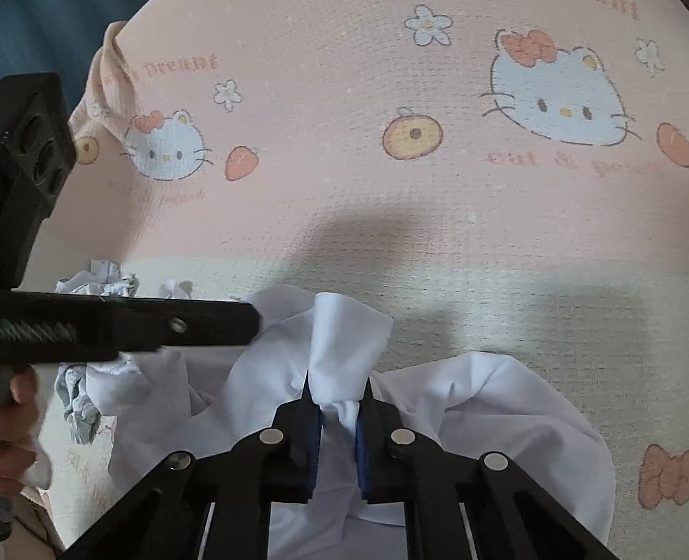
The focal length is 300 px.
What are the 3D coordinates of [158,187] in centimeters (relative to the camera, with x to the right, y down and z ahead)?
(-33.9, -17.4, 45.6)

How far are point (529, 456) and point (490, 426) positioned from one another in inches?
0.92

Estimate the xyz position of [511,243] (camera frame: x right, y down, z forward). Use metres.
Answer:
(0.118, -0.027, 0.188)

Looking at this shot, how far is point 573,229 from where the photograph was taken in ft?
0.573

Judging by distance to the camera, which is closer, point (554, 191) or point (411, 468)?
point (411, 468)

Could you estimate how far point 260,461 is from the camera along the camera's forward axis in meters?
0.065

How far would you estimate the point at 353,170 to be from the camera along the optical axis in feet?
1.014

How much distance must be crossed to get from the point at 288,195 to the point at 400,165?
12.9cm

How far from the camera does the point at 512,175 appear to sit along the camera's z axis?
22.8cm

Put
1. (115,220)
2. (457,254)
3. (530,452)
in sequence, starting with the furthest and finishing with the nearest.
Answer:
(115,220) → (457,254) → (530,452)

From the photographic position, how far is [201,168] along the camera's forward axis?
45.2cm

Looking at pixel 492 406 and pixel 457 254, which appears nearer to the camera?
pixel 492 406

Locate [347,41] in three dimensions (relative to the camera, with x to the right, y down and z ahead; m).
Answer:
(0.005, -0.289, 0.279)

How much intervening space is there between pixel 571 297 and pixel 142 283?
45.0 centimetres

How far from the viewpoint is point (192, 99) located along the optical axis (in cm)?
39.0

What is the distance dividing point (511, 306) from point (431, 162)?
0.559ft

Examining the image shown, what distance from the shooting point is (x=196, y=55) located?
334mm

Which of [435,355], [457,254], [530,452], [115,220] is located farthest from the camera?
[115,220]

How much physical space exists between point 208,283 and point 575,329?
30.7 cm

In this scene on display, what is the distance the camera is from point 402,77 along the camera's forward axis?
28.0cm

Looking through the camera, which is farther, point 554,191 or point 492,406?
point 554,191

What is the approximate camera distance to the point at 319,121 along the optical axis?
0.351 metres

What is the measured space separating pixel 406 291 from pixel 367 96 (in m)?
0.252
